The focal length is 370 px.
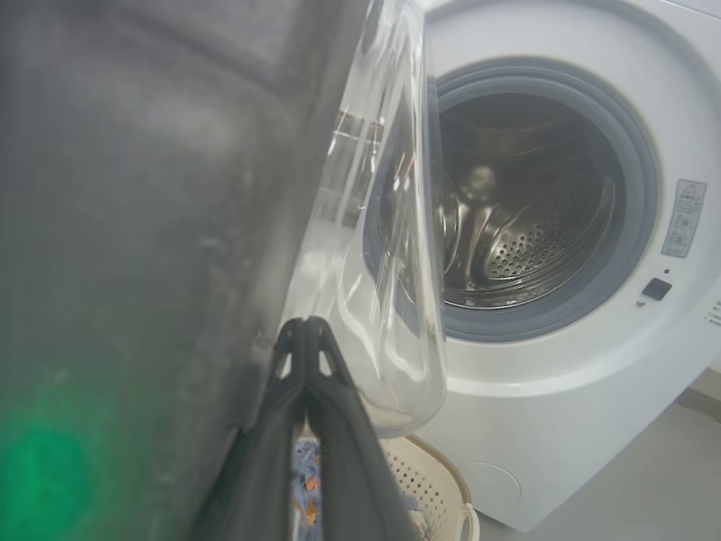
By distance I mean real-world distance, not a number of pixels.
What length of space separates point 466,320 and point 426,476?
24.3 centimetres

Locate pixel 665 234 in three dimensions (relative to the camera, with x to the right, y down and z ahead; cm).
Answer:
(32.1, -3.8, 42.4)

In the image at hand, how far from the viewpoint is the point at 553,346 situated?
0.508 metres

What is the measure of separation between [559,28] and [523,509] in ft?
2.116

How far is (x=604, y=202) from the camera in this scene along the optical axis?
1.420 ft

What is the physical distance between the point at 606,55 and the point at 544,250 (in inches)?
8.54

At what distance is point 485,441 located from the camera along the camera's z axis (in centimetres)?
56.8

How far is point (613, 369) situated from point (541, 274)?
0.137 metres

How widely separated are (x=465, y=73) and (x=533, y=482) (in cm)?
56.4

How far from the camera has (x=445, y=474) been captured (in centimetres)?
54.7

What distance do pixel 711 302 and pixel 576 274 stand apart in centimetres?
12.7

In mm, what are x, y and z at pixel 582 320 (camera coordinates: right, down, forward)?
(268, 61, 486)

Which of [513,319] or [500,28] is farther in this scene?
[513,319]

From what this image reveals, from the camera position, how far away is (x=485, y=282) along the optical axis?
1.726 feet

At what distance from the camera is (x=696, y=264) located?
16.73 inches

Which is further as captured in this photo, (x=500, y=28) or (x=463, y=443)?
(x=463, y=443)

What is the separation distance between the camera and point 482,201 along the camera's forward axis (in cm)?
48.9

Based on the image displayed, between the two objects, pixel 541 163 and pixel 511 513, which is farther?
pixel 511 513

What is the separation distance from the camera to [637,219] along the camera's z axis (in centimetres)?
42.3

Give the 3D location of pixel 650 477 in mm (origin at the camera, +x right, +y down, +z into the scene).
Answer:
(633, 455, 876)

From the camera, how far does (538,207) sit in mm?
470
